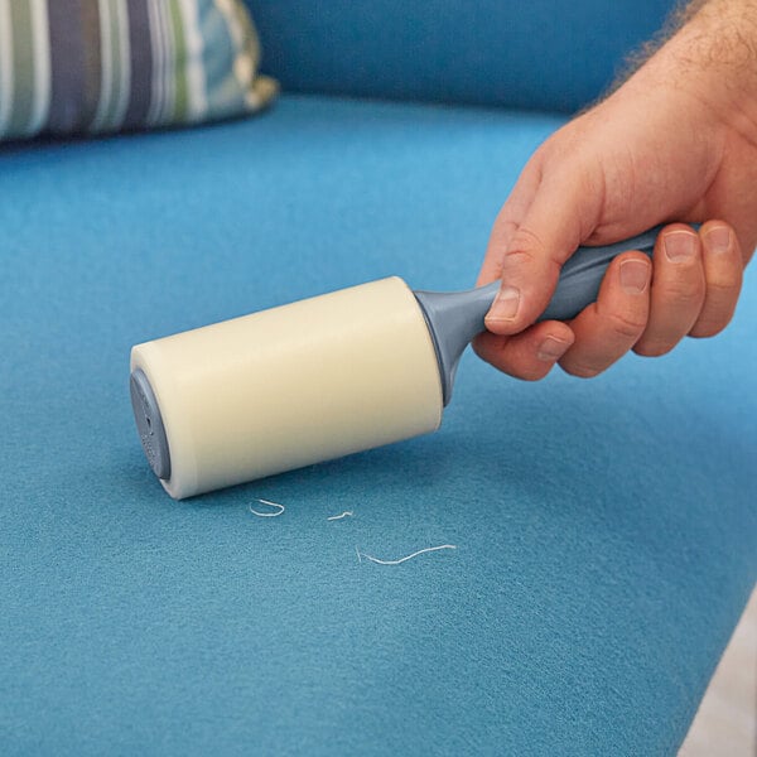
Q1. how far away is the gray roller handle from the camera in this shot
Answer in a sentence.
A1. The estimated depth of the gray roller handle from the camera is 56.9 centimetres.

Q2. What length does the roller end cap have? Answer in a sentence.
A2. The true length of the roller end cap, not its pixel size, is 3.7 centimetres.

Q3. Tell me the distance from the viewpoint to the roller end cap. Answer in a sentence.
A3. Relative to the camera, the roller end cap sits at a depth of 53.9 centimetres.

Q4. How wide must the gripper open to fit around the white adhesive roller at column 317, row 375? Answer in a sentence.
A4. The width across the white adhesive roller at column 317, row 375 works out to 5.1 centimetres.

